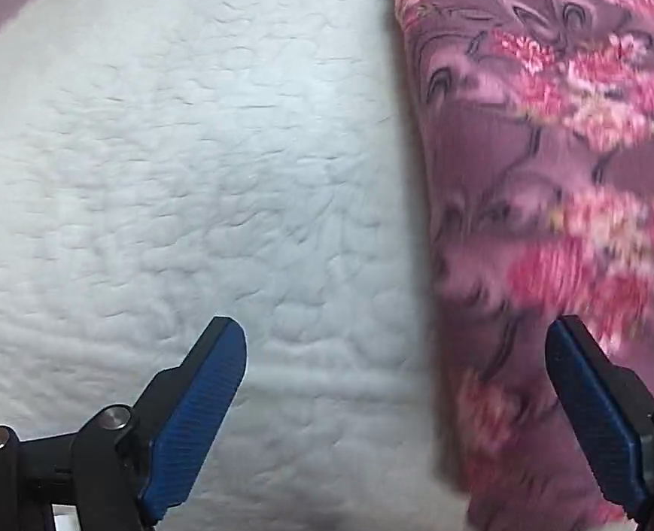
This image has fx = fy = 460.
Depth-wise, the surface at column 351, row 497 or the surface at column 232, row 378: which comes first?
The surface at column 232, row 378

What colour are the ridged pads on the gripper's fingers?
Dark blue

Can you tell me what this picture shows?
A gripper with two blue-padded black fingers is held over a white quilted surface, with a purple floral fabric item lying on the right.

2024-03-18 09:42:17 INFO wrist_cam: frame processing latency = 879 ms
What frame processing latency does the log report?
879 ms

